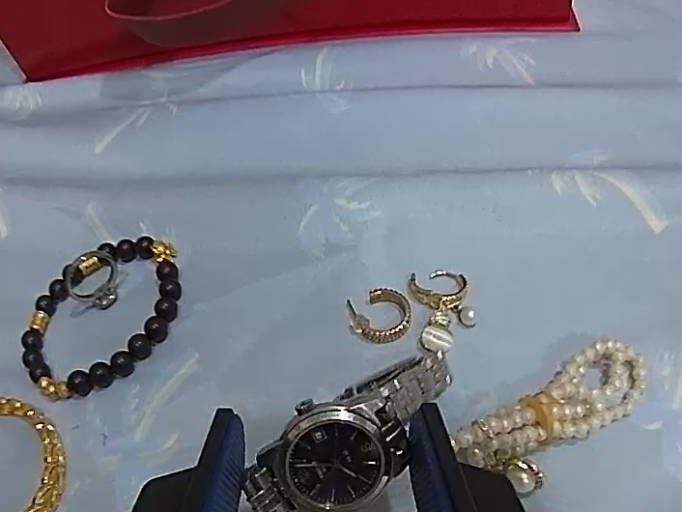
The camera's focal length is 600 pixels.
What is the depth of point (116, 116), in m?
0.27
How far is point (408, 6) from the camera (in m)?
0.27
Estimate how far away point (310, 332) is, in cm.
18.5
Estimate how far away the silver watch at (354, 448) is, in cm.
13.0
